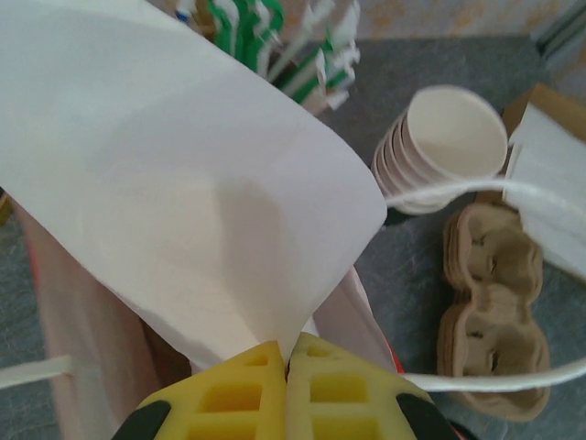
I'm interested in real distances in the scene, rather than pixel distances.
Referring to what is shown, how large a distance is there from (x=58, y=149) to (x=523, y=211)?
46.2 cm

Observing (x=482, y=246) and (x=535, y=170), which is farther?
(x=535, y=170)

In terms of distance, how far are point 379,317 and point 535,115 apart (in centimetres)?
38.7

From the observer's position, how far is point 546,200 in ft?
1.553

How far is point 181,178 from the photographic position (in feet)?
0.405

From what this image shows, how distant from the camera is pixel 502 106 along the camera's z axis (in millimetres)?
556

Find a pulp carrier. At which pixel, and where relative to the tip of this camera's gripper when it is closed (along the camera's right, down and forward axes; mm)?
[490,302], offset (206, 49, 273)

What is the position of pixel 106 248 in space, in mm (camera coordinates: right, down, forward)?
(-64, 10, 126)

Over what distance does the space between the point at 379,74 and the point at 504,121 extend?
0.641 feet

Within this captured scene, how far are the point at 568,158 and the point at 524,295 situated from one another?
265 millimetres

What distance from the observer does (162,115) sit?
123 mm

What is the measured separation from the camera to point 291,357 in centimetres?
7.7

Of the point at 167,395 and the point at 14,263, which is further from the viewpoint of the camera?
the point at 14,263

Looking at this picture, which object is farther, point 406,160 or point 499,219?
point 499,219

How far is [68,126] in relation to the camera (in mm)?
125

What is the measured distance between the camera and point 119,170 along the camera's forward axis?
12.5 cm

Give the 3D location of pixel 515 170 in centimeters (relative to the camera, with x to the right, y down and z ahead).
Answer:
(30.5, -6.8, 48.0)

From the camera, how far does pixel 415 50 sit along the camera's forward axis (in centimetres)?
55.9
